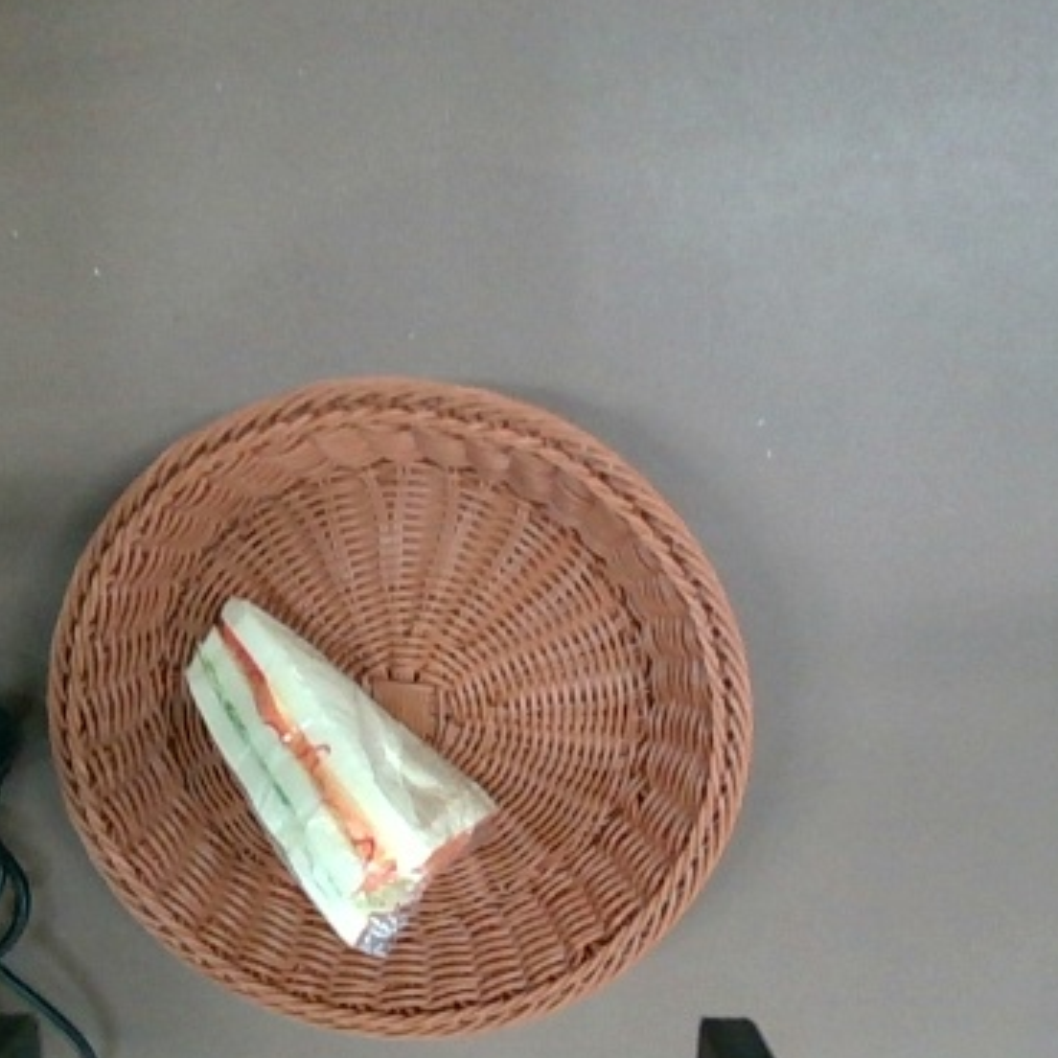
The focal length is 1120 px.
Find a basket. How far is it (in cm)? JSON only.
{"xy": [599, 605], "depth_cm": 49.1}
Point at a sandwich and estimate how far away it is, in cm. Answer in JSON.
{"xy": [326, 771], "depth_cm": 43.4}
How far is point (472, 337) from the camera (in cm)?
46.8
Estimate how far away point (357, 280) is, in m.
0.462
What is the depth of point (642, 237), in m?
0.453
